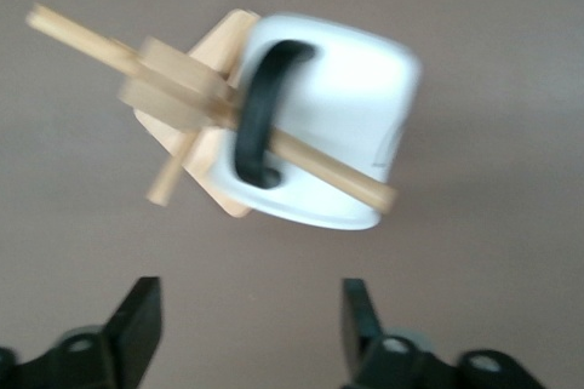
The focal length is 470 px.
In the gripper's frame, what's the up/down move from the current aim to the handle seen at (256, 120), in cm?
Answer: Jog 6.8 cm up.
what's the forward distance to the handle seen at (256, 120) from the fingertips along the gripper's pointing direction
I need it in cm.
Answer: 1.7 cm along the approach axis.
